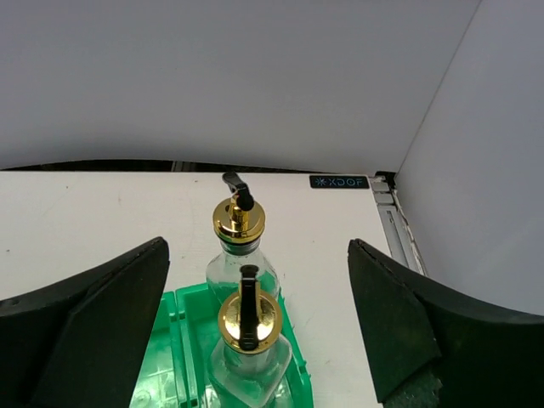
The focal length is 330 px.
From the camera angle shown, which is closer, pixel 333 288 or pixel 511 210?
pixel 511 210

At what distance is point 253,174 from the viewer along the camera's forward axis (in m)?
0.626

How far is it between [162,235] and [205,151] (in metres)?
0.185

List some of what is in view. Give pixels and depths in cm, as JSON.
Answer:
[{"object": "green tray", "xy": [187, 357], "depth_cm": 34.5}]

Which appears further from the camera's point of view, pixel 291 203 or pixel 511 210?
pixel 291 203

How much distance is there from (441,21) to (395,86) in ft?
0.330

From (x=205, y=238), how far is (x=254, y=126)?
0.210 meters

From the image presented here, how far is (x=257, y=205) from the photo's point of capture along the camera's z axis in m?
0.226

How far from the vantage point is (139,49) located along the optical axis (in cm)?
47.1

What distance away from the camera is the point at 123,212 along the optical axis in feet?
1.823

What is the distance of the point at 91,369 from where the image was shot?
87 mm

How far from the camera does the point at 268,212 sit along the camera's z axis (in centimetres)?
57.2

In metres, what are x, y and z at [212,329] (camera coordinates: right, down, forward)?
(-0.079, 0.159, 0.438)

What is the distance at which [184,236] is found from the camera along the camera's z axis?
53.2cm

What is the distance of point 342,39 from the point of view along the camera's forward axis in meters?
0.454

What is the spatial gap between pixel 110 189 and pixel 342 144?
1.388ft

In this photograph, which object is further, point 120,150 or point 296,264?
point 120,150

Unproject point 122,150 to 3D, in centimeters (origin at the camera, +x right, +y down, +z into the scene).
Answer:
(-28.3, -11.2, 62.6)
